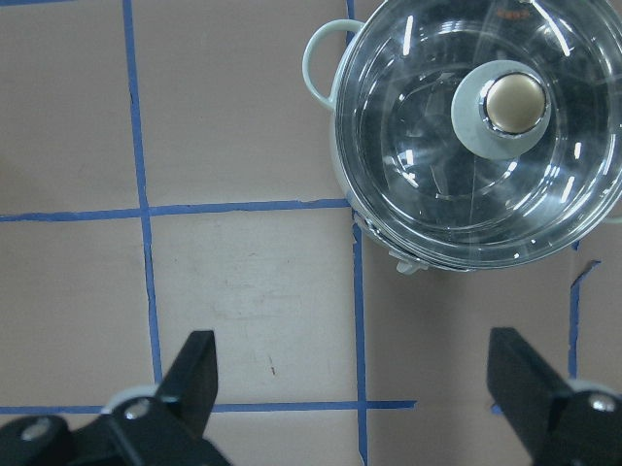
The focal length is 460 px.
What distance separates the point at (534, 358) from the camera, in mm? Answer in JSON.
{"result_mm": 119}

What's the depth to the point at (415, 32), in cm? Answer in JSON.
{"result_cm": 37.4}

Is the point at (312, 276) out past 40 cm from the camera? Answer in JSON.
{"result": true}

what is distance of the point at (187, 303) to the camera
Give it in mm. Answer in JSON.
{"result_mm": 522}

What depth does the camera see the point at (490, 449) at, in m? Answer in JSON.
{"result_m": 0.526}

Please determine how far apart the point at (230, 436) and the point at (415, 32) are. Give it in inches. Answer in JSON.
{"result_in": 18.8}

